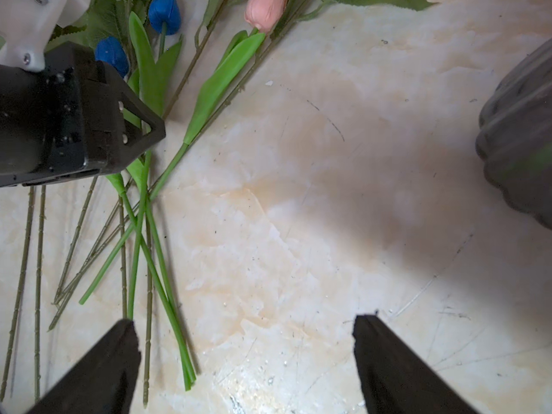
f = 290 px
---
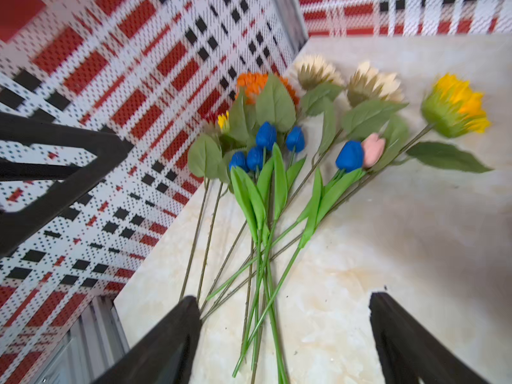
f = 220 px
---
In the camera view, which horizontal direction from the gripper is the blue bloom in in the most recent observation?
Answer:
right
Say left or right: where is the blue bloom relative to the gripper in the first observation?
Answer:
left
